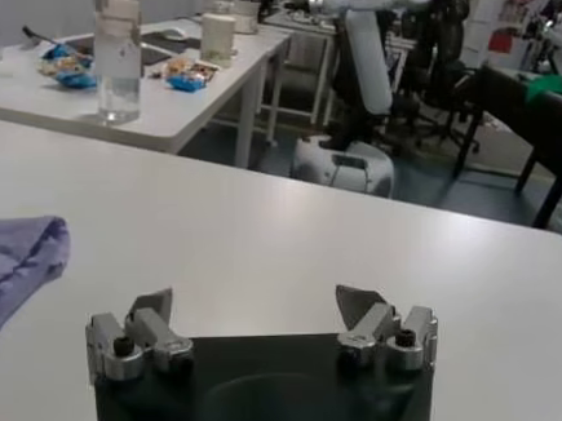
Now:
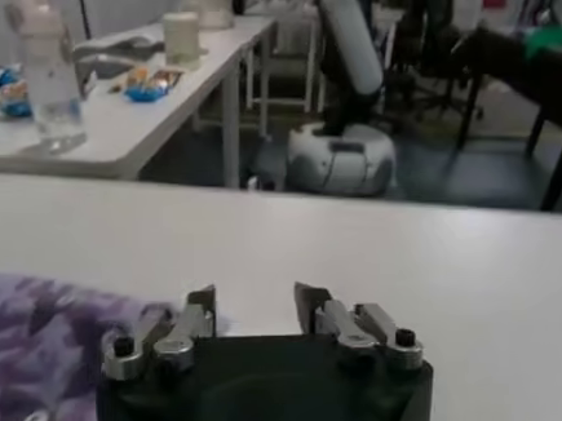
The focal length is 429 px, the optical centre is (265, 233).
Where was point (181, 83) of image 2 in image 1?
[215, 78]
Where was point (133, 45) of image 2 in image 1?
[166, 37]
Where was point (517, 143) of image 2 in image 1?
[509, 180]
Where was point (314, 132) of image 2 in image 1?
[320, 143]
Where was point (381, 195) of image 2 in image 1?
hidden
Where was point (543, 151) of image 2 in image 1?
[531, 190]
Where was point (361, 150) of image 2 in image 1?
[363, 166]
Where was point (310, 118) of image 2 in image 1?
[315, 130]
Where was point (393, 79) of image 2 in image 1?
[399, 104]
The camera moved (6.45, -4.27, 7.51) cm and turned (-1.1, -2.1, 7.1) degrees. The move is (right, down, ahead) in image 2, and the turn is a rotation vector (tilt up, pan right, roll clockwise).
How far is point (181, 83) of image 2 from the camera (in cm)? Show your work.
Match in image 1: (215, 78)
Lens distortion: small
With the camera's turn undone = (215, 78) rotated by (1.1, 2.1, -7.1) degrees = (211, 76)
Disparity in x = 211 - 181 = 30 px
Pixels from centre = 211 - 265 = -54 px
Depth = (focal length · move right - pixels from centre · move ahead) / disparity = (429 · 6.45 - (-54) · 7.51) / 30 = (2767.05 - (-405.54)) / 30 = 3172.59 / 30 = 105.8 cm
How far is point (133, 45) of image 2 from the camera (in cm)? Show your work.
Match in image 1: (166, 37)
Lens distortion: small
With the camera's turn undone = (166, 37) rotated by (1.1, 2.1, -7.1) degrees = (158, 42)
Disparity in x = 158 - 133 = 25 px
Pixels from centre = 158 - 265 = -107 px
Depth = (focal length · move right - pixels from centre · move ahead) / disparity = (429 · 6.45 - (-107) · 7.51) / 25 = (2767.05 - (-803.57)) / 25 = 3570.62 / 25 = 142.8 cm
